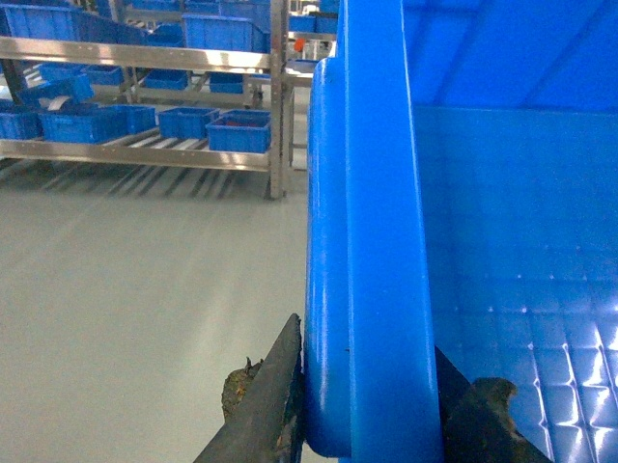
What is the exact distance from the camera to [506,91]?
26.9cm

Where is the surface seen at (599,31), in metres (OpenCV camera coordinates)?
(0.155, -0.116, 0.215)

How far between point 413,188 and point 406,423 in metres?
0.04

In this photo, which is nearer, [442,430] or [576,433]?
[442,430]

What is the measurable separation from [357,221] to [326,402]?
0.118 ft

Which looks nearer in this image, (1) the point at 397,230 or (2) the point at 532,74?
(1) the point at 397,230

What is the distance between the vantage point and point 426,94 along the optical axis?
0.900 feet

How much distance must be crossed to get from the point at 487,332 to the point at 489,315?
0.01m

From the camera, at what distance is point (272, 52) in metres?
1.89

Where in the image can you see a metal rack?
[146,149]

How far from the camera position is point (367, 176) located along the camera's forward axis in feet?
0.27

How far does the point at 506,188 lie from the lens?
0.886ft

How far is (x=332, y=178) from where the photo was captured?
0.09m

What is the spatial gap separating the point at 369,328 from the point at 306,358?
2.0 cm

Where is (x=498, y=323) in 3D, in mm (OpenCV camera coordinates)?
(109, 50, 235)

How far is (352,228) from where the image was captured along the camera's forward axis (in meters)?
0.08

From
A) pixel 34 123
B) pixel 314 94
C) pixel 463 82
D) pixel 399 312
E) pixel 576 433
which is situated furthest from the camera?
pixel 34 123

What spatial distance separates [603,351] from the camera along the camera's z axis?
233 mm
